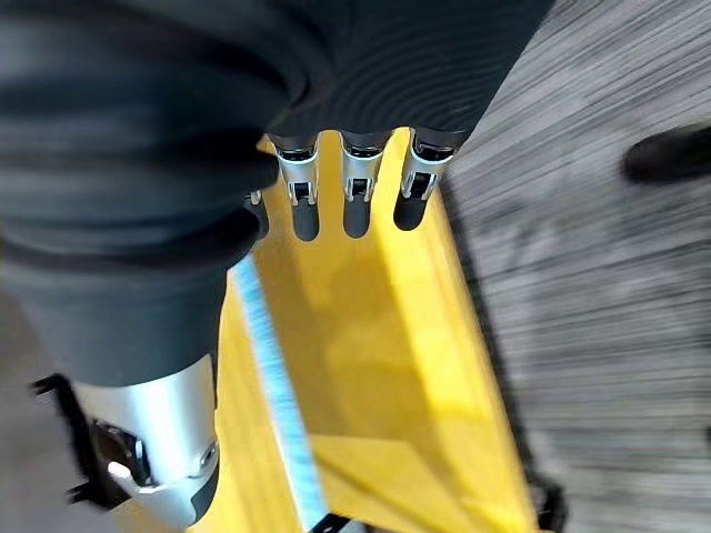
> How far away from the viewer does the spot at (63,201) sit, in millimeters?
About 46 mm.
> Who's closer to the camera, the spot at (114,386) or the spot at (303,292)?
The spot at (114,386).
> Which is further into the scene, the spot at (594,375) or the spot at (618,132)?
The spot at (594,375).
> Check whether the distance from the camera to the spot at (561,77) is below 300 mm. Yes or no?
No.
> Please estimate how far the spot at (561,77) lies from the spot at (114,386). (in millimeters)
About 684 mm.
